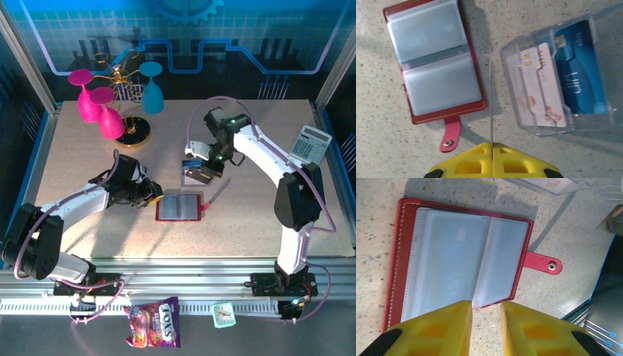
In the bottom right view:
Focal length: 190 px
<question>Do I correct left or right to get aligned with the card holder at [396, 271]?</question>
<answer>It's left for the card holder at [396, 271].</answer>
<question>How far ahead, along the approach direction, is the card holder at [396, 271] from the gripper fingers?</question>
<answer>The card holder at [396, 271]: 3.3 centimeters.</answer>
